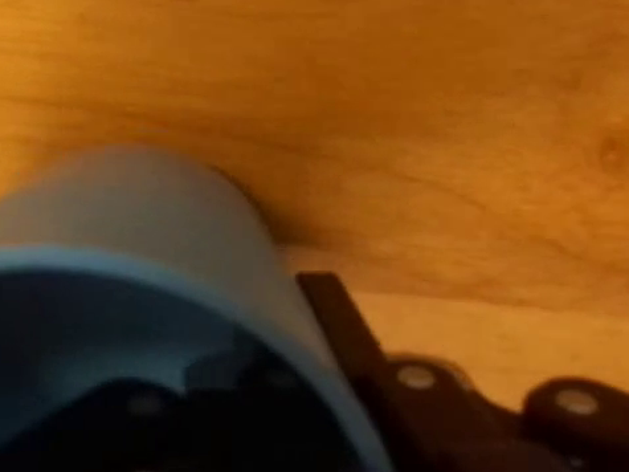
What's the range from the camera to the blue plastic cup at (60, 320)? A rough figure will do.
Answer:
About 19 cm.
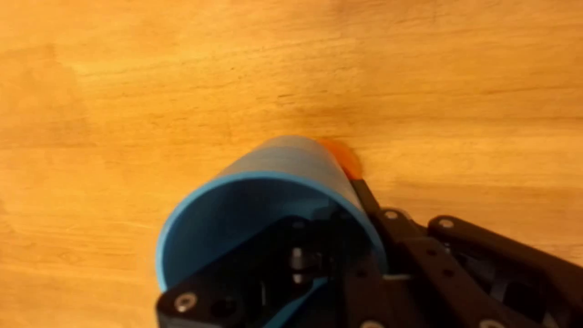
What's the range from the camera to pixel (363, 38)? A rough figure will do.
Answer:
About 24 cm.
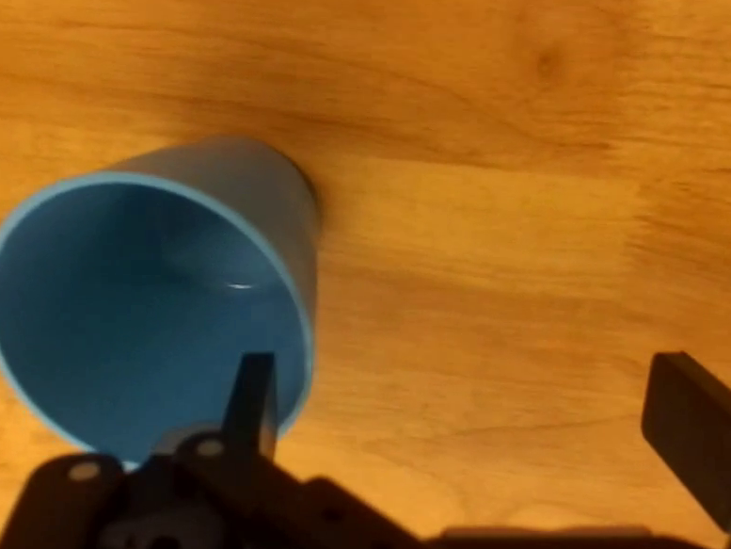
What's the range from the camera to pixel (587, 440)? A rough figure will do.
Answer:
About 26 cm.
